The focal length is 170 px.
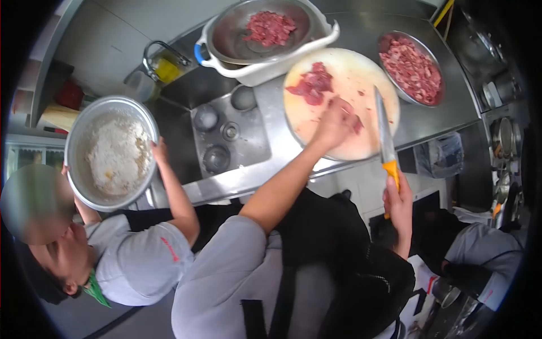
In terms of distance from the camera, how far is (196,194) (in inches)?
26.26

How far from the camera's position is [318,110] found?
470 millimetres

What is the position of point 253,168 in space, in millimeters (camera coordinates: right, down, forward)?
(-59, 2, 598)

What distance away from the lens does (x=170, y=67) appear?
612 millimetres

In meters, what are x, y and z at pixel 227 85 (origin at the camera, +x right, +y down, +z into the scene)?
(-0.277, -0.527, 0.998)

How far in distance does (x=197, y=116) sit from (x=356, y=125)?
95.8cm

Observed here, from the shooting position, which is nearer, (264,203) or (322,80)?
(264,203)

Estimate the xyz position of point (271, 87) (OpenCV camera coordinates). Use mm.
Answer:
(4, -290, 581)

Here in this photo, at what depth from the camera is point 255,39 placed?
0.51m

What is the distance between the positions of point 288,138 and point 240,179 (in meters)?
0.22

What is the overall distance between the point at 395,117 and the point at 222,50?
59.4 centimetres

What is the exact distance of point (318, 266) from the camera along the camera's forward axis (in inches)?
8.28

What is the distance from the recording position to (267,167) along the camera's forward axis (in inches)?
23.54

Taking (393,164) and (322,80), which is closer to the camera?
(393,164)

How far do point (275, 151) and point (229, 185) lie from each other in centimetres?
20.7

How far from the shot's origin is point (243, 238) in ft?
0.89

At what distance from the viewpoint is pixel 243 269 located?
0.19 m

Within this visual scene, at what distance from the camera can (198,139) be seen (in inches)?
40.96

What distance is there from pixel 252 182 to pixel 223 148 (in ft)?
1.56

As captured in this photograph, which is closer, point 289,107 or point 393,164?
point 393,164

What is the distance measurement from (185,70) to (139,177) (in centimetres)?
54.3
